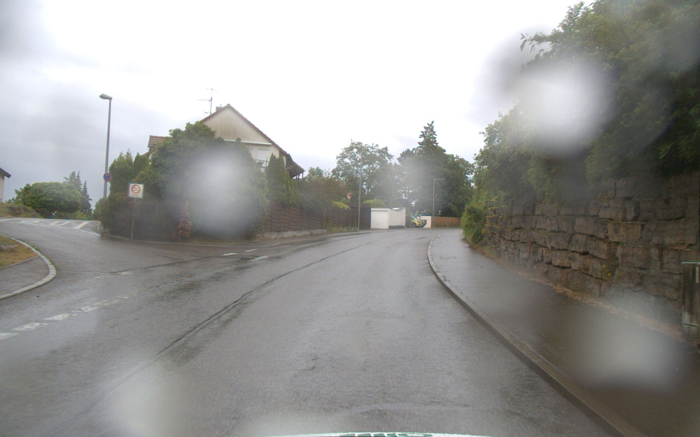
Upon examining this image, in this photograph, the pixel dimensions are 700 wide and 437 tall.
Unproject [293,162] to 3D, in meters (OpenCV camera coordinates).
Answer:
(-4.45, -3.56, 41.92)

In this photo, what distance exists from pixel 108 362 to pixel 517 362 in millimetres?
4418

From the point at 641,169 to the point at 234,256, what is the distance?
14.5 metres

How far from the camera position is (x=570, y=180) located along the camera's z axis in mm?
12427

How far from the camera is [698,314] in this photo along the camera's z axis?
7153 millimetres

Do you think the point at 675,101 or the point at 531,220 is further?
the point at 531,220

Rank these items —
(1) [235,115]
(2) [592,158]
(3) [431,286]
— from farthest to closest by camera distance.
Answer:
(1) [235,115]
(3) [431,286]
(2) [592,158]

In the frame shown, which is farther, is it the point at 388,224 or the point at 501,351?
the point at 388,224

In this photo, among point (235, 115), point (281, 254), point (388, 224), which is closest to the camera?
point (281, 254)

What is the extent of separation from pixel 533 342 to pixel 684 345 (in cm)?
176

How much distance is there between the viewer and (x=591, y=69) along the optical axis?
896 cm

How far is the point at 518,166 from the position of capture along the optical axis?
1631 cm

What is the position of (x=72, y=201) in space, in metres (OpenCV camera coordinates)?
(-27.14, -1.27, 56.29)

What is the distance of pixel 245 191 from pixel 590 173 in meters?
17.9

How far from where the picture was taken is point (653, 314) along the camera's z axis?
838 cm

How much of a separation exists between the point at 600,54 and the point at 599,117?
125 centimetres

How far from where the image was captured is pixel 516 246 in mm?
18149

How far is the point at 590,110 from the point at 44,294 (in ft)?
31.7

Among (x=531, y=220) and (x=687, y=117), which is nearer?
(x=687, y=117)

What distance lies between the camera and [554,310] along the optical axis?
9.62 m

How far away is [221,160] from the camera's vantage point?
2659cm

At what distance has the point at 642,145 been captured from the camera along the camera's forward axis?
9.58m

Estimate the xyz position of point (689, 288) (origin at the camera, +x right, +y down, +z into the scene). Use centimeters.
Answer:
(417, 88, 735)
